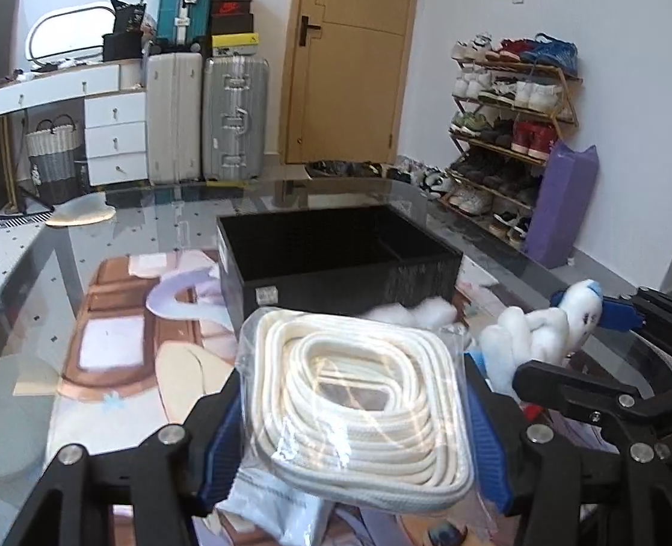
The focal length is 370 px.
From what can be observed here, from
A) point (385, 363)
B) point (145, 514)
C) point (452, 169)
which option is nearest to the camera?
point (145, 514)

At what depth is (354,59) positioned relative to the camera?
7.519ft

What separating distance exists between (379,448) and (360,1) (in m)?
2.758

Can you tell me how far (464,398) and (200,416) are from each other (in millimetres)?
75

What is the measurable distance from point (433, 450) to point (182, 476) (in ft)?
0.211

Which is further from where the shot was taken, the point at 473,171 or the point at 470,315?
the point at 473,171

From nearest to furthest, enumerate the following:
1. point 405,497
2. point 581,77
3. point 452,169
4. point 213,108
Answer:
point 405,497
point 581,77
point 213,108
point 452,169

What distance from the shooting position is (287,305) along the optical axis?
0.772ft

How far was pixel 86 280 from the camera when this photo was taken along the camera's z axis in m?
0.329

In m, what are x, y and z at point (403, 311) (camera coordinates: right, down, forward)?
(0.050, 0.029, 0.272)

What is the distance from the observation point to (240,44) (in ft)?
5.478

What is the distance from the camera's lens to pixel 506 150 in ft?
5.000

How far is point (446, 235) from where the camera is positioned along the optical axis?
539mm

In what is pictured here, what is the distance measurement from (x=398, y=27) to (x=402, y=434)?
113.01 inches

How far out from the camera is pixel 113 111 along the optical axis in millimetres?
1513

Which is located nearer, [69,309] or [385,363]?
[385,363]

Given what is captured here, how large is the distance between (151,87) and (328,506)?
6.402 feet

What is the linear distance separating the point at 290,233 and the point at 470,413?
271 mm

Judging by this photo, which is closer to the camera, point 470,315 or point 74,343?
point 74,343

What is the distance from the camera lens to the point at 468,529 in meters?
0.155

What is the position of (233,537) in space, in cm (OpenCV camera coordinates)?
(-5.3, 13.2, 14.5)

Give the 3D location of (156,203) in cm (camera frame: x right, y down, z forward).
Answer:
(-29.5, -11.1, 54.9)

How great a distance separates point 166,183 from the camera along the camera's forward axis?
181.8cm
